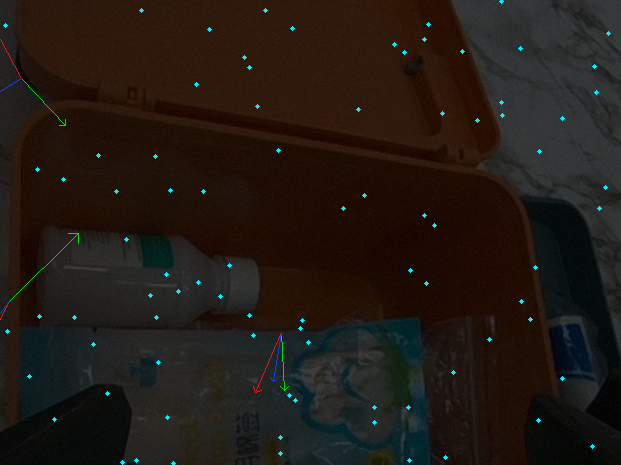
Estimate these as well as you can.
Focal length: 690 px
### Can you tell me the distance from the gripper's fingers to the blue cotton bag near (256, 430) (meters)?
0.146 m

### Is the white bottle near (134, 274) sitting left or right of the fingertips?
left

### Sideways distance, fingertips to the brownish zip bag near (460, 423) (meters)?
0.059 m right

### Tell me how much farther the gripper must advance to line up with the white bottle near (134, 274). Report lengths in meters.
0.131 m

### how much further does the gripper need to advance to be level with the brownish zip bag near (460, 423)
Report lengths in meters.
0.092 m

